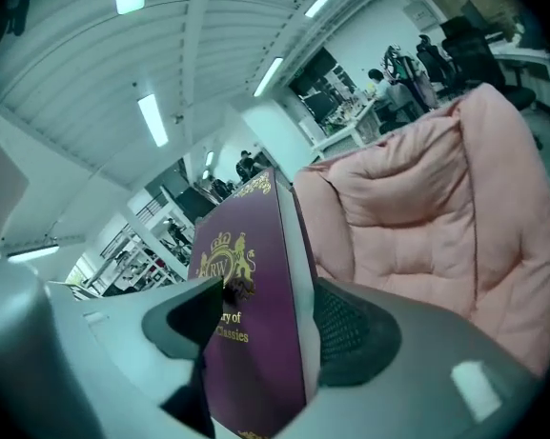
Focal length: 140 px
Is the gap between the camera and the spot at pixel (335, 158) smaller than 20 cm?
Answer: No.
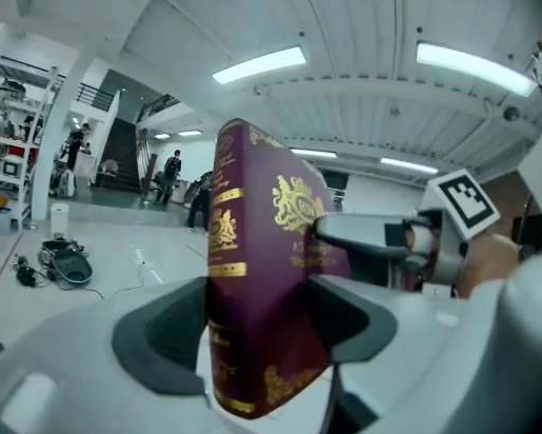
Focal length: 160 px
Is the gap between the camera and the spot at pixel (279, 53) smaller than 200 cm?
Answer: Yes.
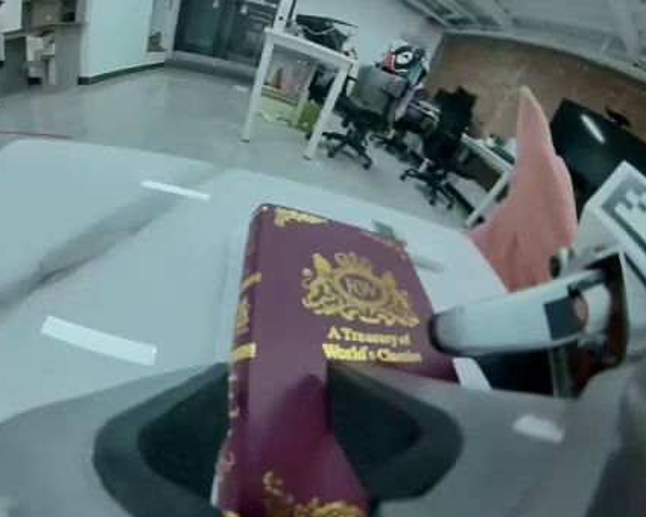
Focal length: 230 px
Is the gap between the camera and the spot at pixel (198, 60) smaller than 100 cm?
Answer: No.
